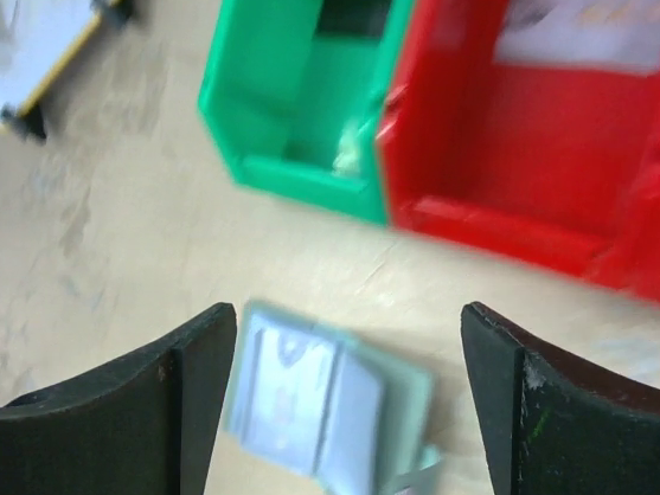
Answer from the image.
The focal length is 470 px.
jaw tips to the pale VIP card at <602, 20> forward along the approach axis (centimetres) = 17.1
left or right from the fingertips to the pale VIP card at <602, 20> = right
